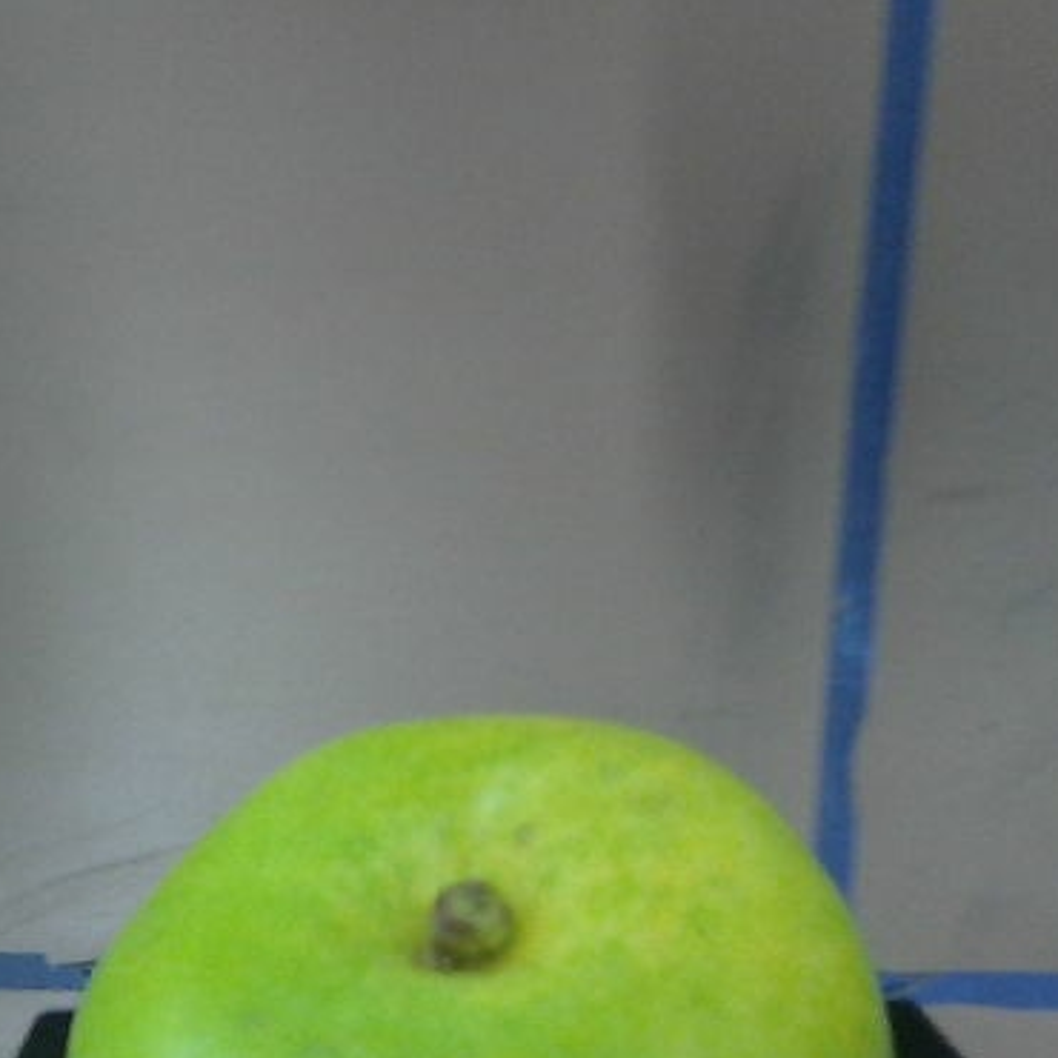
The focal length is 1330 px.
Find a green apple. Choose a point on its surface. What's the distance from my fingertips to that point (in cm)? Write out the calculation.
Where the fingertips would meet: pixel (469, 1045), depth ≈ 16.0 cm
Green apple: pixel (501, 982), depth ≈ 12.5 cm
Forward = object depth - fingertip depth = 12.5 - 16.0 = -3.5 cm
Right of the fingertips ≈ 0.0 cm
Down from the fingertips ≈ -1.8 cm
Straight-line distance = sqrt(forward^2 + right^2 + down^2) = sqrt((-3.5)^2 + 0.0^2 + (-1.8)^2) = 3.9 cm
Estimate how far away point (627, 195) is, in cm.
28.4
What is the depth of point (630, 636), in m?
0.303
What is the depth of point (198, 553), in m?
0.304
